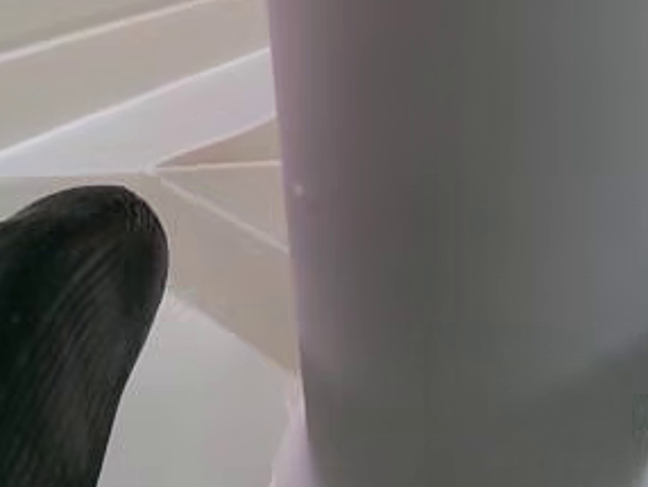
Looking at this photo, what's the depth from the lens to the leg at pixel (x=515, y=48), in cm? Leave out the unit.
5.8
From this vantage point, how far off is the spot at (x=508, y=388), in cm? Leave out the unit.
7.5
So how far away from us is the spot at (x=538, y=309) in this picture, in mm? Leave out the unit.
70
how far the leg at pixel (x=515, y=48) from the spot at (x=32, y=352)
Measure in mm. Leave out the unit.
42
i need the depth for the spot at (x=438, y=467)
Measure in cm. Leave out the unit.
8.0
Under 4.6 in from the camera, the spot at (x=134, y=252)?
yes
